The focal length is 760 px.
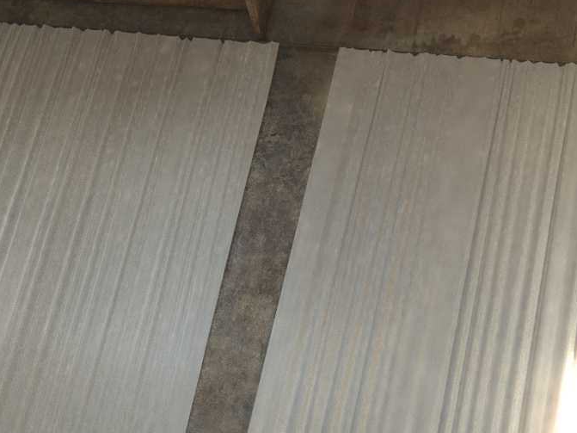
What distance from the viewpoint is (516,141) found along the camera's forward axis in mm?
11482

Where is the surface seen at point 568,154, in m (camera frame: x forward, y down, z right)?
(11.24, -0.84, 3.98)

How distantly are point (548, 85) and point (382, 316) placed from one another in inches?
168

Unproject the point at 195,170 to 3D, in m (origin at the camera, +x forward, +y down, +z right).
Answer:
(12.14, -0.71, -1.46)

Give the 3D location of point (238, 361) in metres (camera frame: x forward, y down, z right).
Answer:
(10.83, 2.10, -0.72)

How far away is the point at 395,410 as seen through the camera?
10042 millimetres

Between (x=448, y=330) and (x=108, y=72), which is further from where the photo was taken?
(x=108, y=72)

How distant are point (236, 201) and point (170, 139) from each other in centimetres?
159

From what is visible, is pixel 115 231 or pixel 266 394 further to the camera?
pixel 115 231

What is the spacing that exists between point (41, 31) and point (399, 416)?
29.7 ft

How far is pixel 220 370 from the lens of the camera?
1081cm

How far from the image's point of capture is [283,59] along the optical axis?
42.4ft

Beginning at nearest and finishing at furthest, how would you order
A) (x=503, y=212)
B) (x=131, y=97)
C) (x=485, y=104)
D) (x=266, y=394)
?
(x=266, y=394) → (x=503, y=212) → (x=485, y=104) → (x=131, y=97)

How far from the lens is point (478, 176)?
1132 centimetres

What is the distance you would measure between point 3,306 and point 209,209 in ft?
11.7

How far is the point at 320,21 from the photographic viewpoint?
13113 mm

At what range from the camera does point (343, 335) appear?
419 inches

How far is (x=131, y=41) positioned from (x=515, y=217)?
274 inches

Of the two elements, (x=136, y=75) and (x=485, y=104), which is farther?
(x=136, y=75)

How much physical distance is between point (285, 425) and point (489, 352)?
2.95 meters

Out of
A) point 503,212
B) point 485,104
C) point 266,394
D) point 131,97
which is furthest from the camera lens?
point 131,97

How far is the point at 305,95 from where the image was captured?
12568mm

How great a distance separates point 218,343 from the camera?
433 inches
